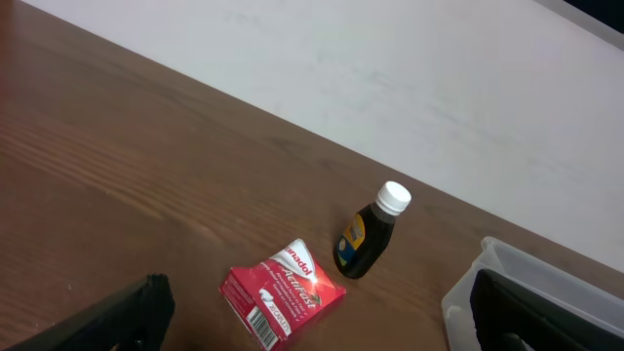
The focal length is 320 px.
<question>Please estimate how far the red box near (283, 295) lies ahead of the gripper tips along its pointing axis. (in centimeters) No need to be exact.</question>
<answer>11 centimeters in the pointing direction.</answer>
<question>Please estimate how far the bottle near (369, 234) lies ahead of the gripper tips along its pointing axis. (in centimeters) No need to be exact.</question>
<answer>19 centimeters in the pointing direction.</answer>
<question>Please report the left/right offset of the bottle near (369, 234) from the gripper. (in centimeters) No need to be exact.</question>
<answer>Looks like 6 centimeters to the right.</answer>
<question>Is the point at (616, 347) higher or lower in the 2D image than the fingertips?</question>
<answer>In the 2D image, the point at (616, 347) appears lower than the fingertips.</answer>
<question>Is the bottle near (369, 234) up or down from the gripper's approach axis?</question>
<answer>To aim directly at the bottle near (369, 234), the end effector must shift, in its own frame, down.</answer>
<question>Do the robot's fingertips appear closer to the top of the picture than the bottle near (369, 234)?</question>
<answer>No.</answer>
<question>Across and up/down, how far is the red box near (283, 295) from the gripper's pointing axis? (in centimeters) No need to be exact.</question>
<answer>To line the gripper up with the red box near (283, 295) in its own frame, it should move 2 centimeters to the left and 12 centimeters down.</answer>
